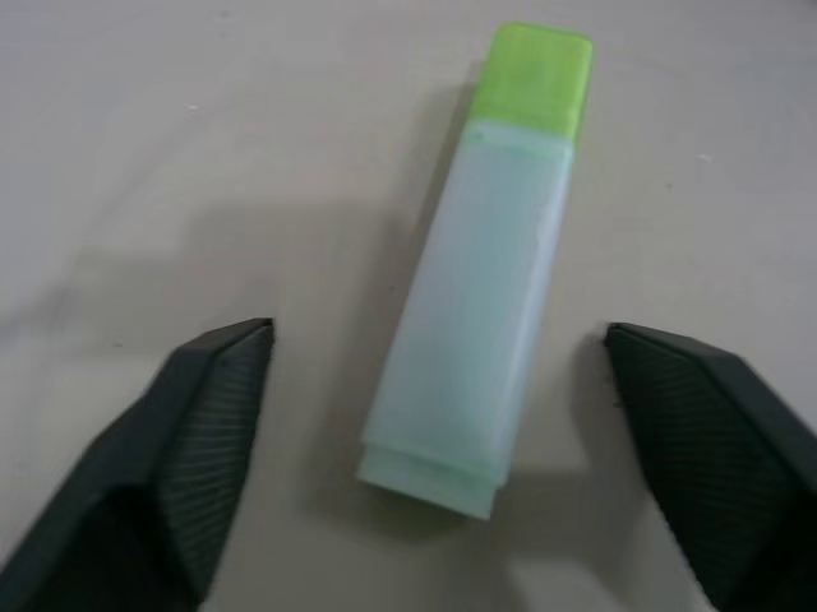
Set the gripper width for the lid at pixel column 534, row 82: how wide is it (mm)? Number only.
21

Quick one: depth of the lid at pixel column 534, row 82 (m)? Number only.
0.101

